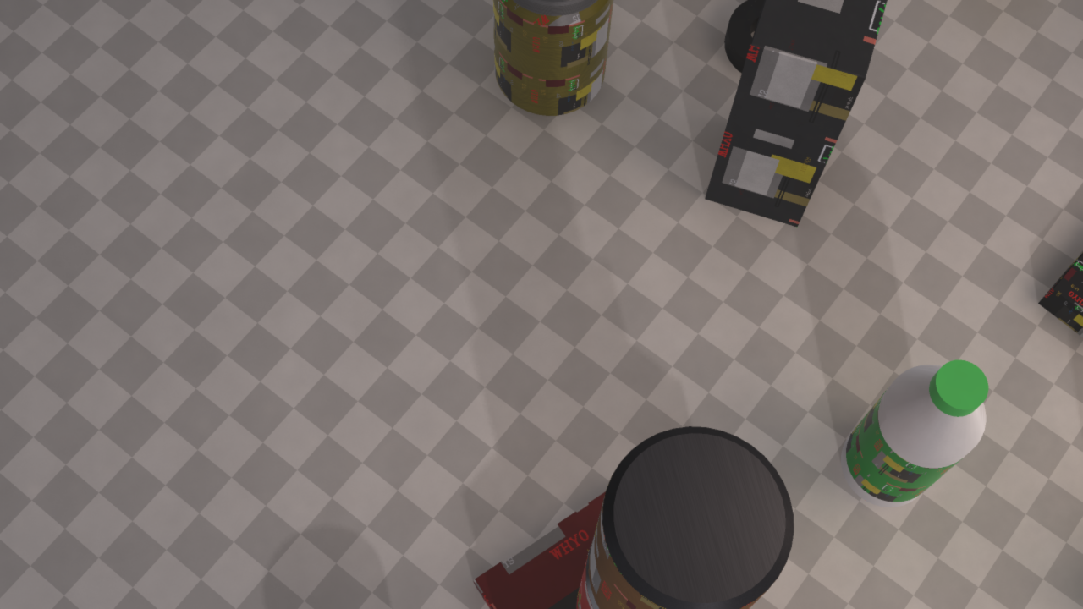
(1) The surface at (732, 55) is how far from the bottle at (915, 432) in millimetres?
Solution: Just about 365 mm.
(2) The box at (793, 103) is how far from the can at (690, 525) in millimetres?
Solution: Just about 401 mm.
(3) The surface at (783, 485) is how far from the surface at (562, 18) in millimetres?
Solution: Just about 462 mm.
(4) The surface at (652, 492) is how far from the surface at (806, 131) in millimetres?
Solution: Just about 412 mm.
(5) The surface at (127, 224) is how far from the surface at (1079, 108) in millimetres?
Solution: Just about 723 mm.
